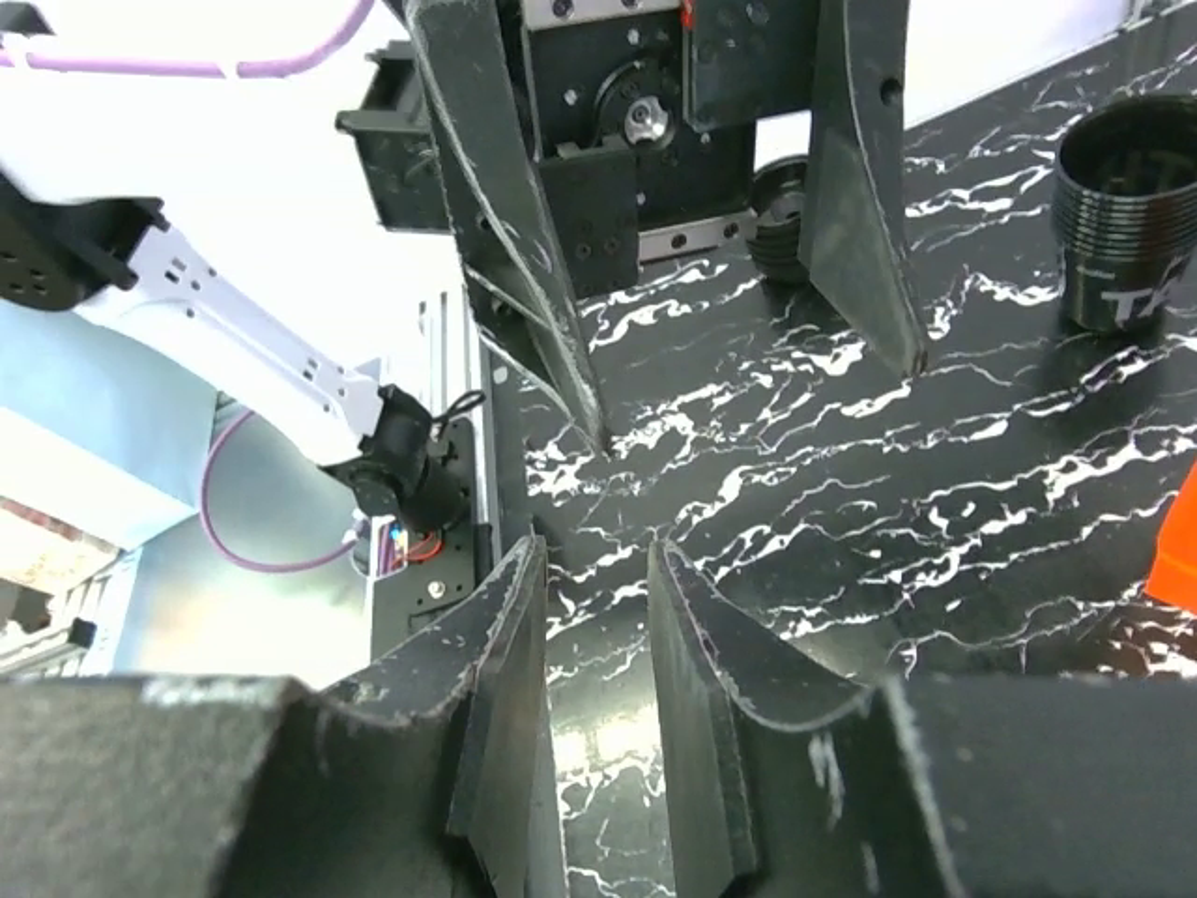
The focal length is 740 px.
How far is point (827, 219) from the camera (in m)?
0.231
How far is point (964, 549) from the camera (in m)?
0.482
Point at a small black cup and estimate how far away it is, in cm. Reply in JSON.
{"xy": [1124, 204], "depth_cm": 41.7}
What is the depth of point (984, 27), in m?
0.694
